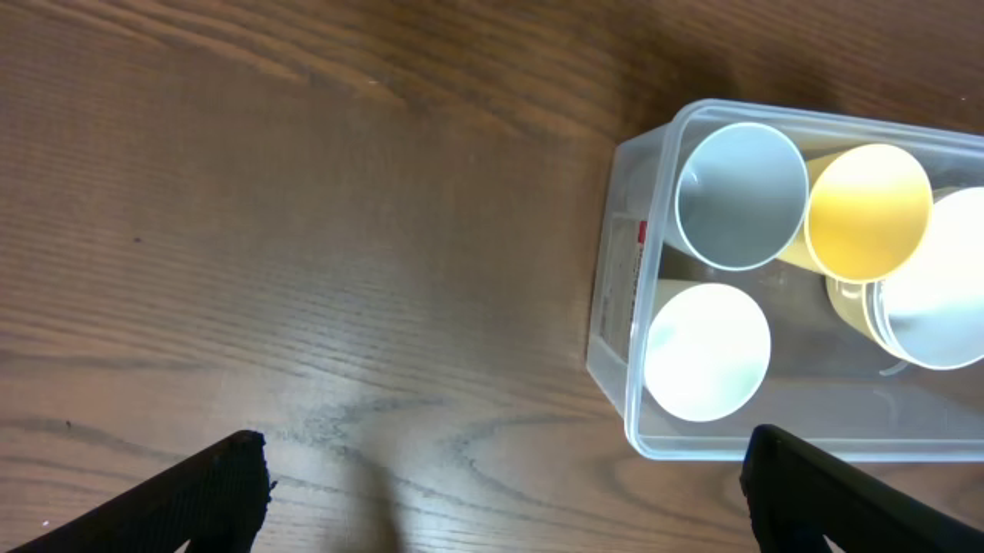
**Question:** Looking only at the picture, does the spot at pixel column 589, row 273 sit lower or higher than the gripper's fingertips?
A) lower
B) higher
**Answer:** B

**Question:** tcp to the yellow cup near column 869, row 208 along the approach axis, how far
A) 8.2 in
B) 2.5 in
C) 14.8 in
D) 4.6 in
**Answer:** A

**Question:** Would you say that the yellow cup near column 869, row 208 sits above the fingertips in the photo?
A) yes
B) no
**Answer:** A

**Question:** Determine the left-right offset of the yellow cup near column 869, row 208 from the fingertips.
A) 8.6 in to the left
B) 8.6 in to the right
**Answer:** B

